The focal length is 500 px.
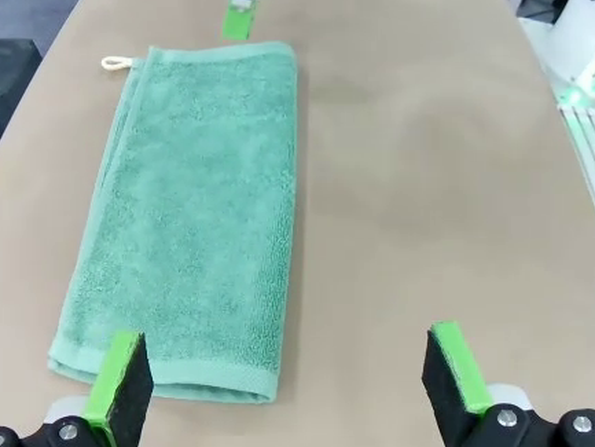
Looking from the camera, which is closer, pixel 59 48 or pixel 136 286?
pixel 136 286

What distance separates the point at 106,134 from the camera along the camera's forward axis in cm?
44.7

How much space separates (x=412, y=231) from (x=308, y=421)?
0.588ft

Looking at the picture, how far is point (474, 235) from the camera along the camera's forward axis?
0.414 meters

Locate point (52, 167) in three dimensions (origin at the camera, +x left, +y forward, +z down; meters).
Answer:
(0.226, 0.421, -0.051)

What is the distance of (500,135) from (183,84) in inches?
13.02

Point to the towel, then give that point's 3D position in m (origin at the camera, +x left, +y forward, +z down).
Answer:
(193,237), at (0.083, 0.389, 0.011)

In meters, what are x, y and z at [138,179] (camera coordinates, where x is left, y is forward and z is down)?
(0.138, 0.415, -0.037)

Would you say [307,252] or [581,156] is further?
[581,156]

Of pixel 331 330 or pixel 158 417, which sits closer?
pixel 158 417

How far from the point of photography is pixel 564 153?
47.9 centimetres

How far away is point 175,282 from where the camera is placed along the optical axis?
36.7cm

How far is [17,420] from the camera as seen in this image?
297 mm

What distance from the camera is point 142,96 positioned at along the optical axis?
467 millimetres

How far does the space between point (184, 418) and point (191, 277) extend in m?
0.107

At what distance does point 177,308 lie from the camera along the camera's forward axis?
356 mm

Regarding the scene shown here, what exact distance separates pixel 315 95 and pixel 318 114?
28mm

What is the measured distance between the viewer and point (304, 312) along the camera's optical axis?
0.366 meters
